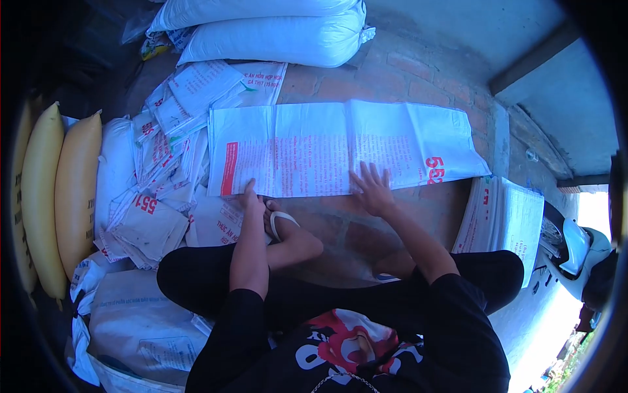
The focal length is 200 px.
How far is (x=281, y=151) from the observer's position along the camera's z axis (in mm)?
667

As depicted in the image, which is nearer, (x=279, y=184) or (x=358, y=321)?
(x=358, y=321)

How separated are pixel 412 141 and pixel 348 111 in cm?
24.6

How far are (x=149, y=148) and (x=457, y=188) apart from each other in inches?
49.80

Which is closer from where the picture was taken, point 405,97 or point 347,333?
point 347,333

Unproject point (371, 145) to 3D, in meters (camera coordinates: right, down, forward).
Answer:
(0.181, -0.185, 0.642)

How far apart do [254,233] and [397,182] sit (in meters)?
0.46

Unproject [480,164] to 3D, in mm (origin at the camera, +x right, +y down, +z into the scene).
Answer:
(598, -133, 552)

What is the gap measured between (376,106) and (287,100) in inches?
13.05

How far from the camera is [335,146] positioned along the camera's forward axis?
645mm

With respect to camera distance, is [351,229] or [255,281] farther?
[351,229]

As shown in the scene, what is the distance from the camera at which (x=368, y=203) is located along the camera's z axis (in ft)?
1.91

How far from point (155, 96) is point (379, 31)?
1.15 meters

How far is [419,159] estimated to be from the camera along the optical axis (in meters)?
0.61

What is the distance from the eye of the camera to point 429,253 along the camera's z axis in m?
0.35

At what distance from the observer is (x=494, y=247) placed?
416 millimetres

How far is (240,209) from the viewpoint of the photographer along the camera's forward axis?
66.5 cm

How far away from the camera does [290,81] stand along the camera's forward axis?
68.7 cm

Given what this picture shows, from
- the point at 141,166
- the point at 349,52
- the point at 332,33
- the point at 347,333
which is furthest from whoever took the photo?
the point at 141,166

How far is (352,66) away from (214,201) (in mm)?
715

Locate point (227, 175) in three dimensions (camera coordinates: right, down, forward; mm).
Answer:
(-318, -88, 656)

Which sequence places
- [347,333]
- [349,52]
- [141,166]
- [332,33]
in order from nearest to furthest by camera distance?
[347,333], [332,33], [349,52], [141,166]

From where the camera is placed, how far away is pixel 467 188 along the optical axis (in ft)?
2.09
